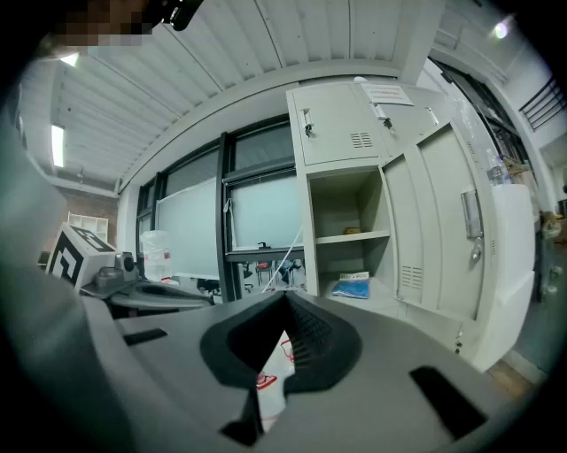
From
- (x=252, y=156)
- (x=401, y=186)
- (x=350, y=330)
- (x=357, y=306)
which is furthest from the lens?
(x=252, y=156)

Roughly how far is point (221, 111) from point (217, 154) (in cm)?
58.9

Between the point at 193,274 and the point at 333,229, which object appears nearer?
the point at 333,229

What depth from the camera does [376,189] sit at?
0.451m

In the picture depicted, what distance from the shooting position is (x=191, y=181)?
5.792 feet

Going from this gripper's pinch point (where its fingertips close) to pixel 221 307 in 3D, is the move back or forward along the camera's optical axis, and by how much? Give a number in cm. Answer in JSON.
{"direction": "back", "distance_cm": 3.6}

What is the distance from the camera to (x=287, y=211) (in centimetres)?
122.6

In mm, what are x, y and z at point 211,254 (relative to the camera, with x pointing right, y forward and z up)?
(-876, 1434, -332)

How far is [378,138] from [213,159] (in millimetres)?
1978

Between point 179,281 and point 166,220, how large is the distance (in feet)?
3.379

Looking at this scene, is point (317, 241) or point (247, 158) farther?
point (247, 158)

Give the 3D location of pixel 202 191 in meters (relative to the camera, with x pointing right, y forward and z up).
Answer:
(-1.101, 1.569, 0.455)

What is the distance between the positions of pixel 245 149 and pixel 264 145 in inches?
10.49

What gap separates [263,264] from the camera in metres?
1.371

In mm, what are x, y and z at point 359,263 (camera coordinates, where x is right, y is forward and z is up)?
(430, 718, -219)

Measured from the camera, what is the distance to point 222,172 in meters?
1.409

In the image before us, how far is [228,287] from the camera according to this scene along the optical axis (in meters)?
1.296

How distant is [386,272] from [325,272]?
1.281 feet

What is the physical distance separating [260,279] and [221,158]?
147.7cm

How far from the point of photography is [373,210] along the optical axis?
518mm

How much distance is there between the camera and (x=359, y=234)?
41.3 centimetres

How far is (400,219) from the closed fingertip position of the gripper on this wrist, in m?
0.407

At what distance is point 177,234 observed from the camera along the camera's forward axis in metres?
1.669

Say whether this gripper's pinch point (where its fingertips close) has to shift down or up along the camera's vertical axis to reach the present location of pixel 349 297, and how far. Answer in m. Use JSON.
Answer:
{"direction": "down", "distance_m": 0.189}

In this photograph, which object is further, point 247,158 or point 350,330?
point 247,158

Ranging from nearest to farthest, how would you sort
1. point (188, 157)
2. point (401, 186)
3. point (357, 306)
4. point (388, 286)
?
1. point (401, 186)
2. point (357, 306)
3. point (388, 286)
4. point (188, 157)

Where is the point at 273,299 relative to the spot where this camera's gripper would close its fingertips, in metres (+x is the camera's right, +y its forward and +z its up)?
(-0.003, -0.010, -0.004)
